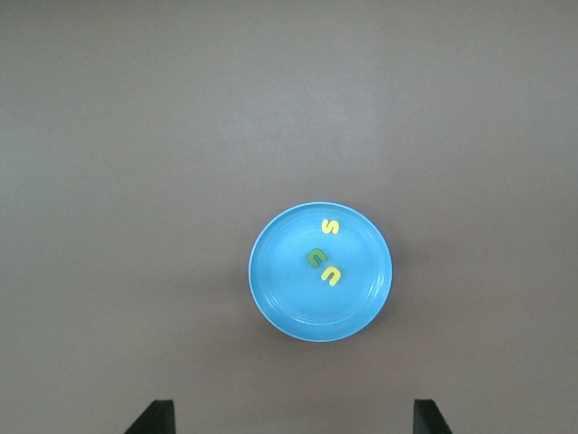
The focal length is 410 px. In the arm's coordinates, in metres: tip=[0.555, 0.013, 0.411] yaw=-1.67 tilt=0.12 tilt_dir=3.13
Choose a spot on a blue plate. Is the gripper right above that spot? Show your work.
Blue plate: at (321, 261)
Going straight down, the gripper lands at: (310, 238)
Offset right in the image ≈ 0.014 m
Offset up in the image ≈ -0.034 m
Image right, in the arm's axes = (cos(yaw), sin(yaw)) = (cos(-1.67), sin(-1.67)) = (-0.099, -0.995)
Image up, in the arm's axes = (-sin(yaw), cos(yaw)) = (0.995, -0.099)
Move = offset right · image right + offset up · image up = 0.014 · (-0.099, -0.995) + (-0.034) · (0.995, -0.099) = (-0.035, -0.011) m
Goal = tip + move = (0.555, 0.013) + (-0.035, -0.011) = (0.520, 0.002) m
Length of the move = √((-0.035)² + (-0.011)²) = 0.037 m
Lined up (within 0.02 m)? 0.037 ≥ 0.02, so no
